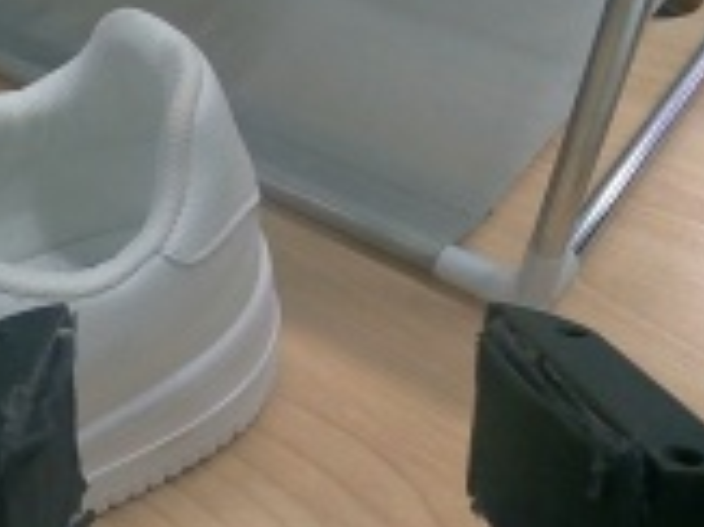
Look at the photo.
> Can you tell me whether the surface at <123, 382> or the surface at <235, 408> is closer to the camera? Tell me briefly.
Closer: the surface at <123, 382>
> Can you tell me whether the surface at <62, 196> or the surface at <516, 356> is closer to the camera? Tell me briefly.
Closer: the surface at <516, 356>
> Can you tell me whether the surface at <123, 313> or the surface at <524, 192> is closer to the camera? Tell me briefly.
Closer: the surface at <123, 313>
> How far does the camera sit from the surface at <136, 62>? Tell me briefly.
The surface at <136, 62> sits about 21.2 cm away.
